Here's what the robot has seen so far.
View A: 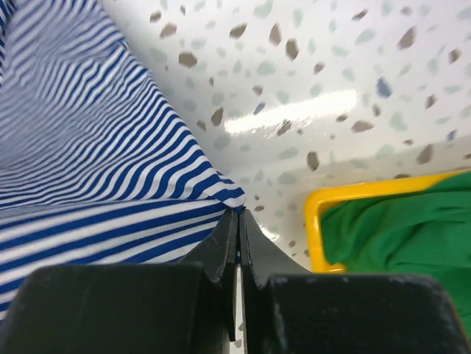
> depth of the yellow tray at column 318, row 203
Close to 10.0 inches.
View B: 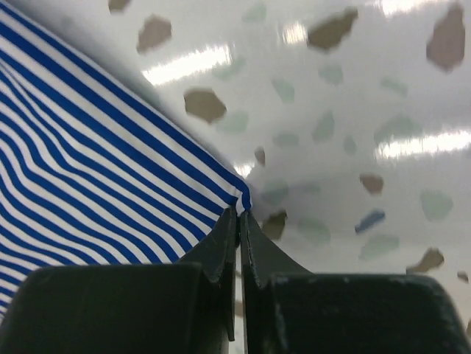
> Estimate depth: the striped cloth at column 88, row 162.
About 6.1 inches.
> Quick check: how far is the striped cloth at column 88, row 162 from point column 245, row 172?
They're about 3.3 inches apart.
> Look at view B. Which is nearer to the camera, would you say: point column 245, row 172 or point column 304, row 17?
Point column 304, row 17 is in front.
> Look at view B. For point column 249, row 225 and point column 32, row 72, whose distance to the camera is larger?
It's point column 32, row 72.
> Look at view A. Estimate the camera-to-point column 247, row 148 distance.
About 12.5 inches from the camera.
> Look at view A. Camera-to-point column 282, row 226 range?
It's 12.7 inches away.
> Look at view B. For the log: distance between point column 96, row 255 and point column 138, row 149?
Estimated: 3.2 inches.
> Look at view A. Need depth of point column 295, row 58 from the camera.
Somewhere near 11.9 inches.
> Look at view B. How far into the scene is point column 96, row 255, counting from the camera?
Maybe 7.1 inches.
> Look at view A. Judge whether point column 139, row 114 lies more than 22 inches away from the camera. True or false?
false
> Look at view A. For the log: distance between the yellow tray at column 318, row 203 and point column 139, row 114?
7.4 inches
